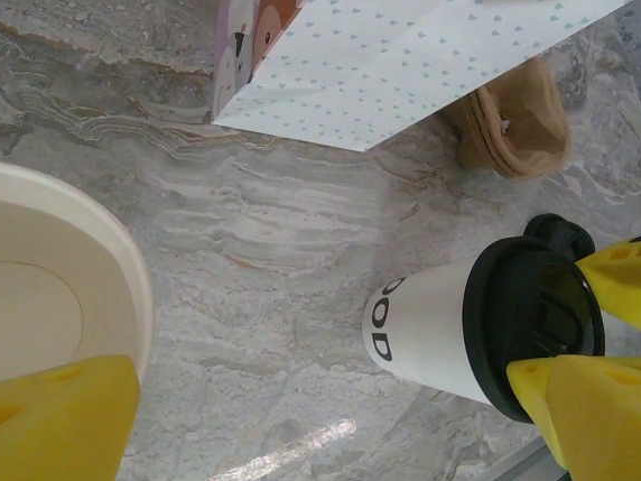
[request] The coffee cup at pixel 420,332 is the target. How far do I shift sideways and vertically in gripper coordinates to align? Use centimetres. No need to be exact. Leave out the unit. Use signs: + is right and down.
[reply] (+4, +9)
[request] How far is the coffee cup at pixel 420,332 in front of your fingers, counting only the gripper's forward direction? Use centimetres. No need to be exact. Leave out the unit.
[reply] 12
